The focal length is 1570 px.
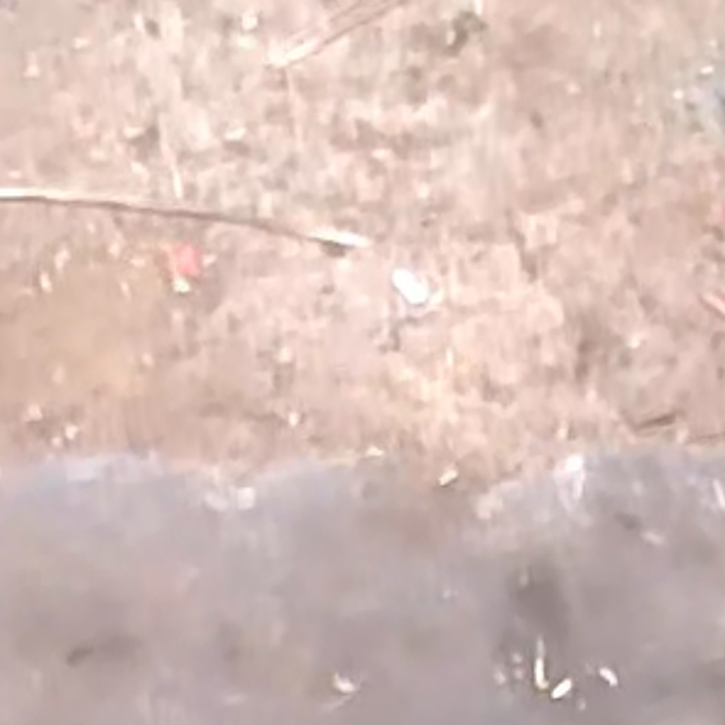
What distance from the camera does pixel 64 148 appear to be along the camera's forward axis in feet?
2.862

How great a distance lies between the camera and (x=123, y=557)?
63.4 cm

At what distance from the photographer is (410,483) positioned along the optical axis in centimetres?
63.5

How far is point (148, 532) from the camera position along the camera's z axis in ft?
2.095

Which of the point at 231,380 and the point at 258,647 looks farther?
the point at 231,380

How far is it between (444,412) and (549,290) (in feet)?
0.289

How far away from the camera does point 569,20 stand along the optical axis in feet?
2.937

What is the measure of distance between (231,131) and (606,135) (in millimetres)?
204

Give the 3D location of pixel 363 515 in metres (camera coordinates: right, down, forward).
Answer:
(0.001, 0.061, 0.627)

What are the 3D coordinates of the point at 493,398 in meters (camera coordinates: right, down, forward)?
(0.065, 0.018, 0.777)

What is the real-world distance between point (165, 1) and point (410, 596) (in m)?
0.455

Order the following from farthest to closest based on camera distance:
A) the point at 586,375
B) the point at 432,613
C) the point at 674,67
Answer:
the point at 674,67
the point at 586,375
the point at 432,613

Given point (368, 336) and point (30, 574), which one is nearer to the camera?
point (30, 574)

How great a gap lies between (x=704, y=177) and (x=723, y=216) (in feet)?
0.091

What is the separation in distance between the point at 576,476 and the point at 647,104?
0.301m

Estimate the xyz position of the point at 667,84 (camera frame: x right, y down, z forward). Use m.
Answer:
(0.168, -0.153, 0.859)

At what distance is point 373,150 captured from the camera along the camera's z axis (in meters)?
0.864

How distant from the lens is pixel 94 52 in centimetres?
90.4

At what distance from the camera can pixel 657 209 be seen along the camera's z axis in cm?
82.3

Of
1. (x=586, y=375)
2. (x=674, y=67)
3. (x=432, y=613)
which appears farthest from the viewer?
(x=674, y=67)

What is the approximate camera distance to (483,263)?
0.812 meters

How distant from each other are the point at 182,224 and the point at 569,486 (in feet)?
1.004

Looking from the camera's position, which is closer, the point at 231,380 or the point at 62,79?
the point at 231,380
